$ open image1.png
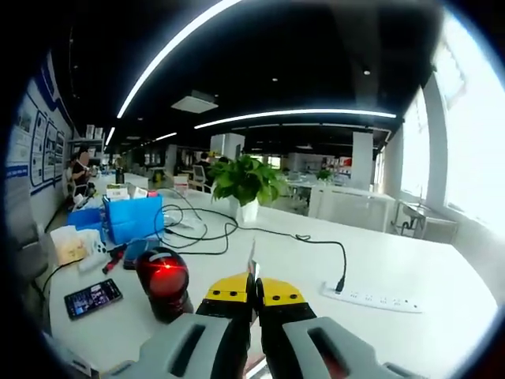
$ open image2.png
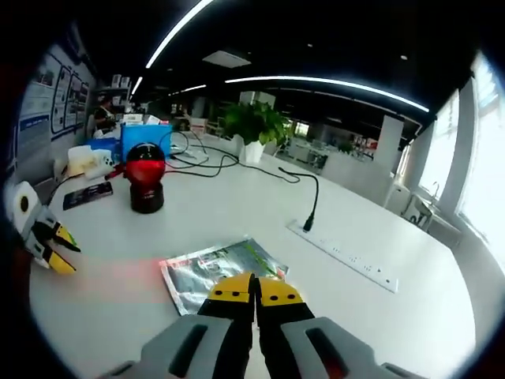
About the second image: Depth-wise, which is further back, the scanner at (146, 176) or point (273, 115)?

point (273, 115)

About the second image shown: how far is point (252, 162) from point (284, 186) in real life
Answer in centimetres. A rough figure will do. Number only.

29

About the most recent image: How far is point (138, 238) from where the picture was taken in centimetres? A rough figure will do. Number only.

22

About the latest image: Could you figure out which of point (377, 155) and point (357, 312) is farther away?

point (377, 155)

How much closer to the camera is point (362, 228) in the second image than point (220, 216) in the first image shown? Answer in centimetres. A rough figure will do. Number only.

42

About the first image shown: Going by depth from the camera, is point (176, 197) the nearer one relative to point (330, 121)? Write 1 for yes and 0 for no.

1

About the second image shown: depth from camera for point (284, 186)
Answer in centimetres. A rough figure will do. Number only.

62

